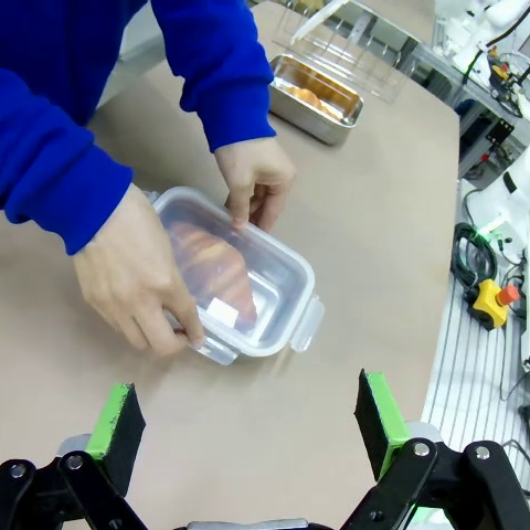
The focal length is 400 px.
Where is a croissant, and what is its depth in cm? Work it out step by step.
Position in the image: (212, 265)
Edge pixels: (192, 225), (244, 330)
Span in the image = √((244 − 192)² + (330 − 225)²) = 117 px
Real span ≈ 13.0 cm
Depth = focal length × real span ÷ span in the image = 400 × 13.0 ÷ 117 = 44.4 cm
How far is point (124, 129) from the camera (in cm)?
53.2
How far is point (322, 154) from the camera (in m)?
0.630
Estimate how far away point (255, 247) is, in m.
0.449
